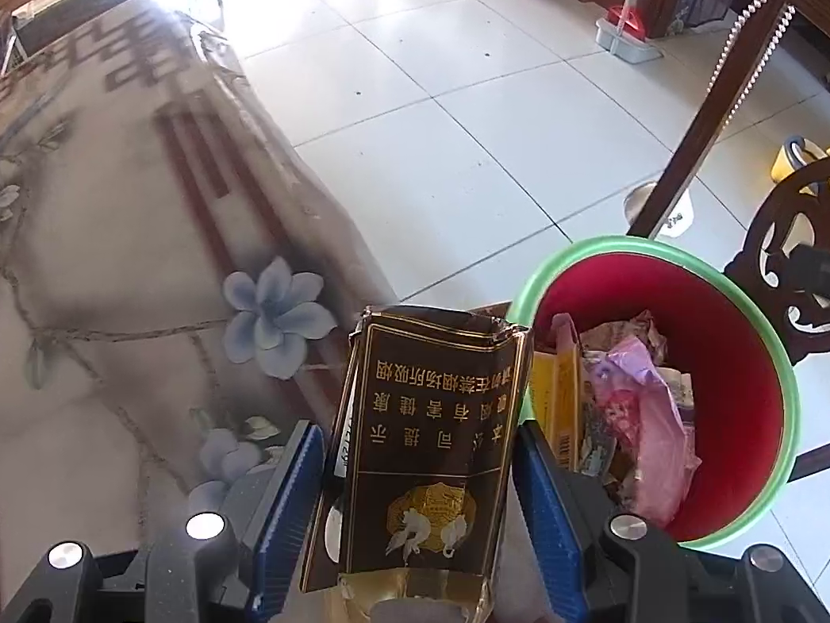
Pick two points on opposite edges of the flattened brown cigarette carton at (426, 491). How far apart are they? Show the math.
True size: about 4.1 cm
Opposite edges: (328, 476), (506, 503)
Size in pixels = sqrt((506 - 328)^2 + (503 - 476)^2) = 180 px
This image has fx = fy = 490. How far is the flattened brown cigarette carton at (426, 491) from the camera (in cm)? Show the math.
Depth = focal length * true size / size in pixels = 490 * 4.1 / 180 = 11.2 cm
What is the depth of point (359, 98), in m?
1.430
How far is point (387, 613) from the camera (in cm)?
17.0
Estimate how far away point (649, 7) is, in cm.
153.3
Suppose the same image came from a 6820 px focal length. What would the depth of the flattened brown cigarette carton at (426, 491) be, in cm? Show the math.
Depth = focal length * true size / size in pixels = 6820 * 4.1 / 180 = 155.3 cm
